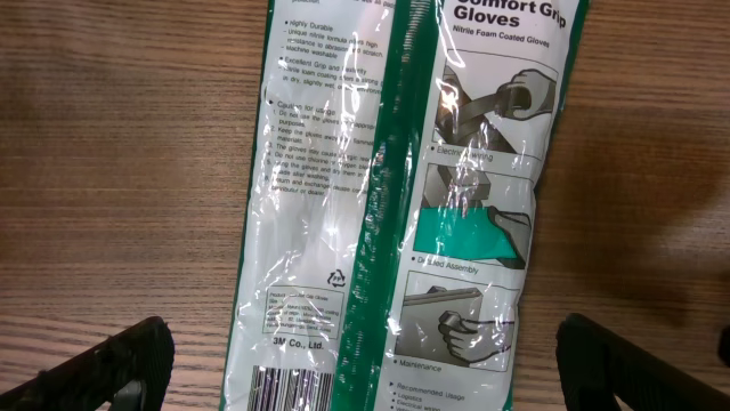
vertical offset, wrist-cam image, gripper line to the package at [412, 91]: Up 4.7 cm
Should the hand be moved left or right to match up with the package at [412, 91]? Right
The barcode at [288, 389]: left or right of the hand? Left
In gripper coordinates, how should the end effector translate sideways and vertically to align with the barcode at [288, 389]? Left 3.4 cm; down 7.5 cm
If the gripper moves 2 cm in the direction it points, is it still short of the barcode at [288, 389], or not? Yes
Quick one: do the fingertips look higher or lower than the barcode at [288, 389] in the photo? Higher
